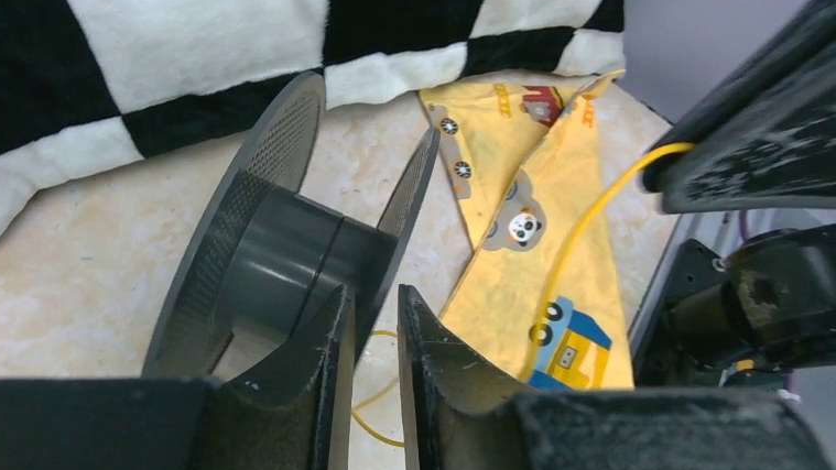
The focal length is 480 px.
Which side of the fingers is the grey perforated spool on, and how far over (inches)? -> Left 1.7 in
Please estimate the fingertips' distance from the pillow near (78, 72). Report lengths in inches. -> 9.7 in
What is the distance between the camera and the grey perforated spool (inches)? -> 7.9 in
